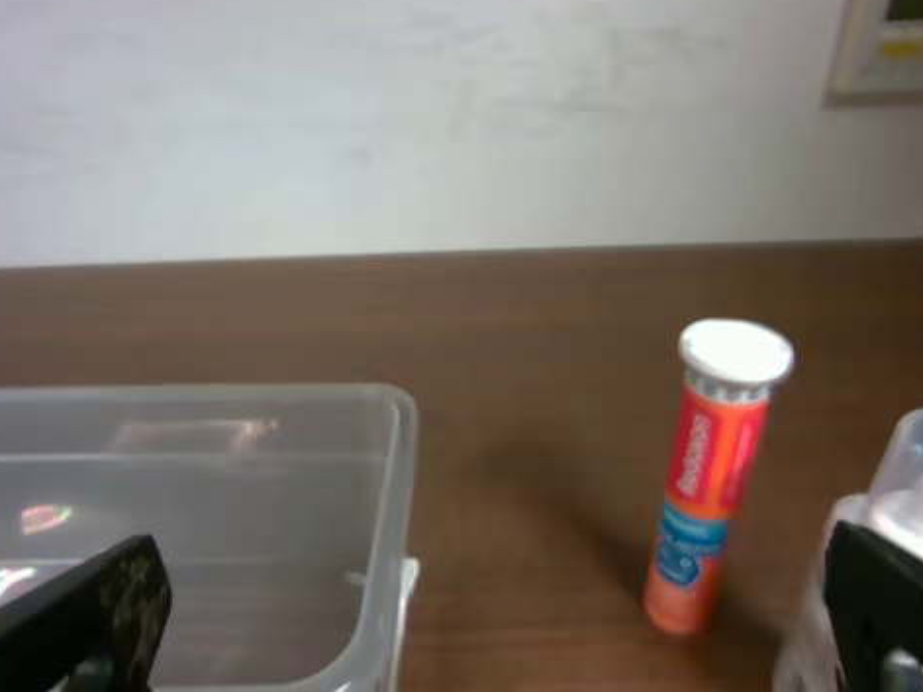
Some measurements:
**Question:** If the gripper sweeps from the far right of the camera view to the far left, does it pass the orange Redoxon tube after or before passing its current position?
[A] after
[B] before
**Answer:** B

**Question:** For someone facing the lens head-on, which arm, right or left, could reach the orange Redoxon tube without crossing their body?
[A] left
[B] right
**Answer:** A

